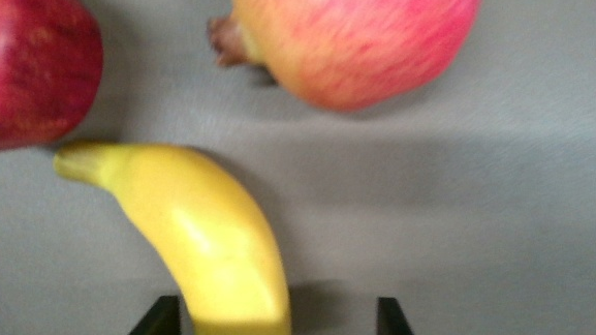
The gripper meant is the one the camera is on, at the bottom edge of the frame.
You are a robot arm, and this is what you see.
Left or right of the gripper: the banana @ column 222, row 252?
Left.

